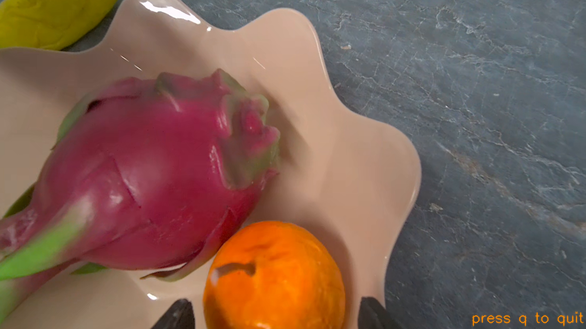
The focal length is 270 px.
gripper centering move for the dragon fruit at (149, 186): Left: 4.6 cm, then up: 3.7 cm
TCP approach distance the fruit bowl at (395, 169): 4.3 cm
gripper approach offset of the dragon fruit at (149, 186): 2.4 cm
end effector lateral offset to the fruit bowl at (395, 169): Right: 5.5 cm
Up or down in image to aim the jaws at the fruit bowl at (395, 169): Up
